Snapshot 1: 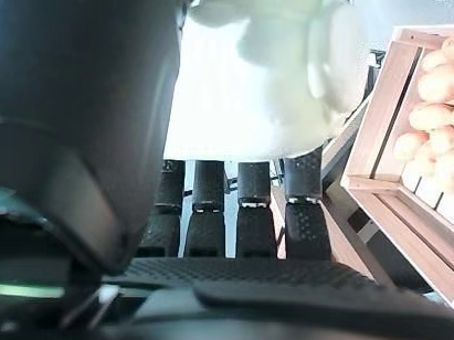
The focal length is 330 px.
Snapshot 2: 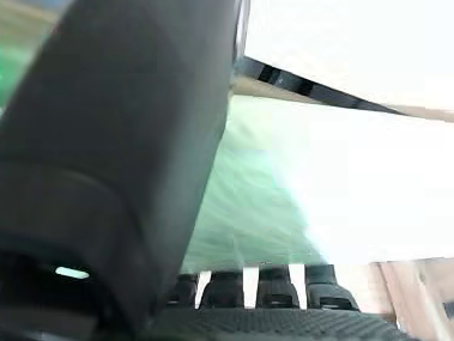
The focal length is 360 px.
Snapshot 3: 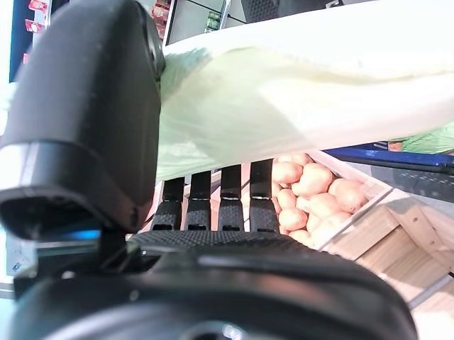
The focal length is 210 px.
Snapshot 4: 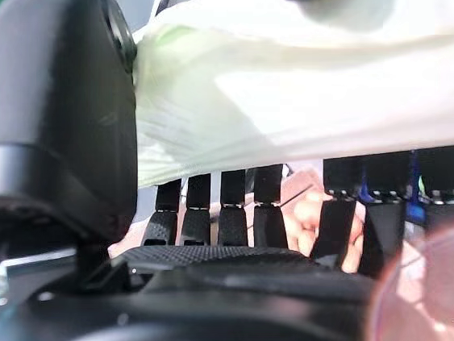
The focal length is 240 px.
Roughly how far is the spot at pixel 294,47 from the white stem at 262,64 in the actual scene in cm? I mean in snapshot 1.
1.1cm

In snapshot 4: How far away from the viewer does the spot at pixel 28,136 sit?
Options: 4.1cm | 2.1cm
4.1cm

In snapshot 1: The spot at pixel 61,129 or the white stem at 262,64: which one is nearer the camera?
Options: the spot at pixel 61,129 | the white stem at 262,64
the spot at pixel 61,129

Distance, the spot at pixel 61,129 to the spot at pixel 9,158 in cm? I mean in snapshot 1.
0.8cm

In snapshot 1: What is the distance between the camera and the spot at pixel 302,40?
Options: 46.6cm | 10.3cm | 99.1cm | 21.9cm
10.3cm

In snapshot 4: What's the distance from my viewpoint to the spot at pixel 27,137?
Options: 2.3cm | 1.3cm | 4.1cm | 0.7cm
4.1cm

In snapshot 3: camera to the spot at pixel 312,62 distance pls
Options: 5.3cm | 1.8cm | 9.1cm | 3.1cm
9.1cm

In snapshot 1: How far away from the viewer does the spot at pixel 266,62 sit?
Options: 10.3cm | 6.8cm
10.3cm

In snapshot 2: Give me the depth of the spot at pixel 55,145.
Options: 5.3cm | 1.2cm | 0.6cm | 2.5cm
5.3cm

